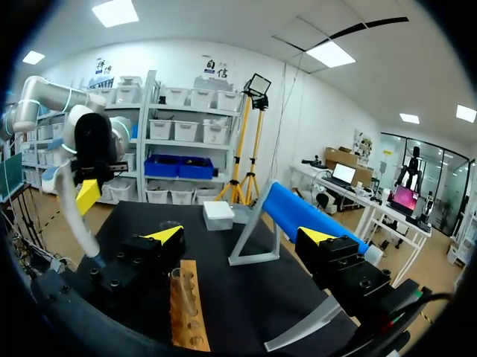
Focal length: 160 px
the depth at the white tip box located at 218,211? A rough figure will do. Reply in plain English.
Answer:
The white tip box located at 218,211 lies at roughly 587 mm from the camera.
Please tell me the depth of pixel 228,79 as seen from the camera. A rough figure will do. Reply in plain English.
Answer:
The distance between the lens and pixel 228,79 is 2118 mm.
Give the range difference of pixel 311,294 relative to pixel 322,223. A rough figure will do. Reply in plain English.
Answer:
Pixel 311,294 is farther from the camera than pixel 322,223 by 95 mm.
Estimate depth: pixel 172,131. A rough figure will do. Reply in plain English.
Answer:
Judging by eye, pixel 172,131 is 1739 mm from the camera.
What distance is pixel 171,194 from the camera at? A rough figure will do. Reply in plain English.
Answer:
The z-distance from the camera to pixel 171,194 is 1889 mm.
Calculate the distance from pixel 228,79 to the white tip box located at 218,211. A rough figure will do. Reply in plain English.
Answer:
As the crow flies, pixel 228,79 to the white tip box located at 218,211 is 2222 mm.
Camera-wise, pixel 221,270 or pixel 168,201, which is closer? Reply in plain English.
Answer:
Pixel 221,270 and pixel 168,201 differ in depth, and the closer of them is pixel 221,270.
